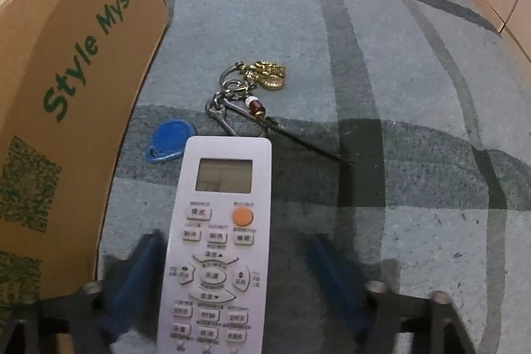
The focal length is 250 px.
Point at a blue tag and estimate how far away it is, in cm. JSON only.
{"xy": [168, 145], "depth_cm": 14.2}
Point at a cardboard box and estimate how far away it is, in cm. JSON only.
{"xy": [39, 134], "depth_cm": 7.8}
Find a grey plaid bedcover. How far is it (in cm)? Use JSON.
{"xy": [419, 175], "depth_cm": 11.8}
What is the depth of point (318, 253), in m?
0.10
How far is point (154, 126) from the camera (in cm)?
15.1
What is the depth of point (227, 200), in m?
0.12
